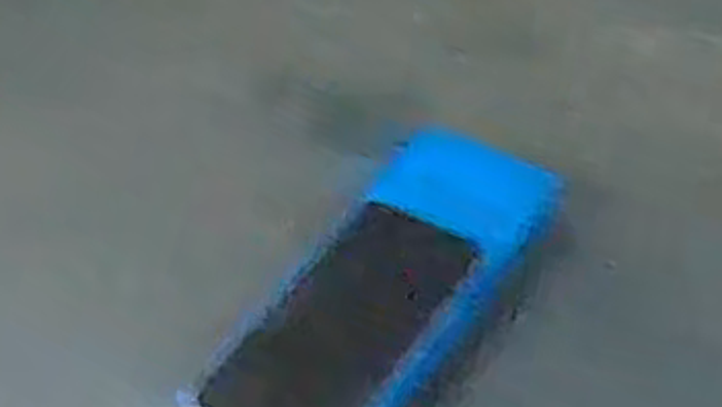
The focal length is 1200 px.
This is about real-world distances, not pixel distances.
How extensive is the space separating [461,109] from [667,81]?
150 mm

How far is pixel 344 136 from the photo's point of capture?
2.631ft

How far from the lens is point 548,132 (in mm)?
788

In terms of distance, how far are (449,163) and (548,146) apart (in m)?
0.118

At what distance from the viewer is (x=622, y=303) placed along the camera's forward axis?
0.637 meters

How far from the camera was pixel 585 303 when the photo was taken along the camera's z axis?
0.630 m

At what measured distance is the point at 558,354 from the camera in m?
0.608

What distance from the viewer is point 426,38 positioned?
0.842 m

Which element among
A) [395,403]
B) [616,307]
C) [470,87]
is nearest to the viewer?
[395,403]

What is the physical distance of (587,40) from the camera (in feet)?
2.777

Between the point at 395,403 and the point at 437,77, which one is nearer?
the point at 395,403

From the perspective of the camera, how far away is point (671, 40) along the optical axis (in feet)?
2.795

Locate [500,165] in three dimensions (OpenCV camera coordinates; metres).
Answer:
(0.080, -0.022, 0.686)

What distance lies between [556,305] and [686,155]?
0.182 m

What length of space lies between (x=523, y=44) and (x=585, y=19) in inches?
2.00

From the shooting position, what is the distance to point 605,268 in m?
0.649

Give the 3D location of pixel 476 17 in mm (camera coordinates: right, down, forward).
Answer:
(82, -133, 860)

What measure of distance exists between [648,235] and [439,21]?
0.842 ft

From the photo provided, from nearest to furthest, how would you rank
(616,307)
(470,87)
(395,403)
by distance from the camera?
(395,403)
(616,307)
(470,87)

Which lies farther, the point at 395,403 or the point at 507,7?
the point at 507,7

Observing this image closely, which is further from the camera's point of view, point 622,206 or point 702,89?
point 702,89

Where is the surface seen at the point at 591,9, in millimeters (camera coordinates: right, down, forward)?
(165, -139, 860)

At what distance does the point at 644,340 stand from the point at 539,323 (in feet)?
0.191
